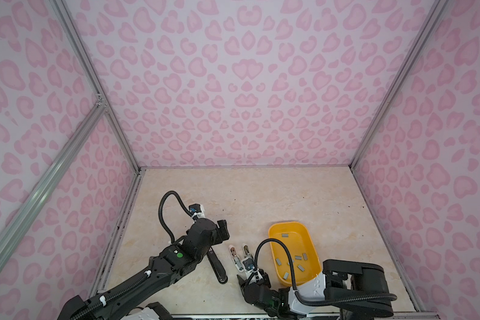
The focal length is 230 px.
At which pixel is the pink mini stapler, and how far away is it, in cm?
(231, 248), 86.9 cm
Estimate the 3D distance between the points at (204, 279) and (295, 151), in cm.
77.1
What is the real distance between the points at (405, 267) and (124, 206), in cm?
128.1
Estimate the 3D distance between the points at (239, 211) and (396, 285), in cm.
66.6
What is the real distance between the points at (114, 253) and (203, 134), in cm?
65.9
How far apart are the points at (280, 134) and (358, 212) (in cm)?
51.7
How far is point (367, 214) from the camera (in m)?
1.047
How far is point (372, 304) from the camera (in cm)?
43.8
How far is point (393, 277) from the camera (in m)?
0.858
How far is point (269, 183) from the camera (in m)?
1.167
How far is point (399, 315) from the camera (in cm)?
78.4
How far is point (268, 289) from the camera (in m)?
0.662
